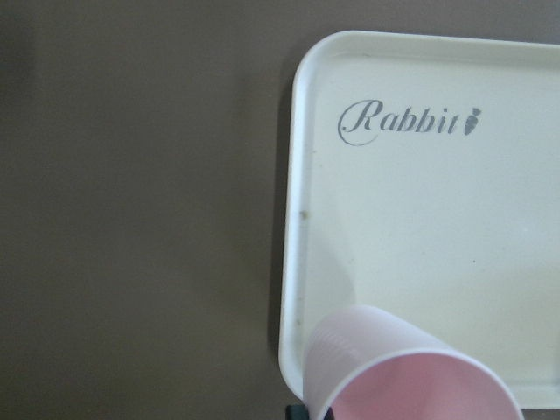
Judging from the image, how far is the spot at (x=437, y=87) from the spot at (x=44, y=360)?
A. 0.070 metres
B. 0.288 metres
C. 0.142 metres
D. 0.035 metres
B
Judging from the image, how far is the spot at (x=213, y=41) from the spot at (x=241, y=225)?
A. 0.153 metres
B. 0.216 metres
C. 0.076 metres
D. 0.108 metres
D
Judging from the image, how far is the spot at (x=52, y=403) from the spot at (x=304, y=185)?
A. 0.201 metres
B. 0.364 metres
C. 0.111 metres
A
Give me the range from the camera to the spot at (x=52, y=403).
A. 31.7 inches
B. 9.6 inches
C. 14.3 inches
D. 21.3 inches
B
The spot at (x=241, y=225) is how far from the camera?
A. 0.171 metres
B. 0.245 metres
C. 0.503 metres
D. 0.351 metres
B
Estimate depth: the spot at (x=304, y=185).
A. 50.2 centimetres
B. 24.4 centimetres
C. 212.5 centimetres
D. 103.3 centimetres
B
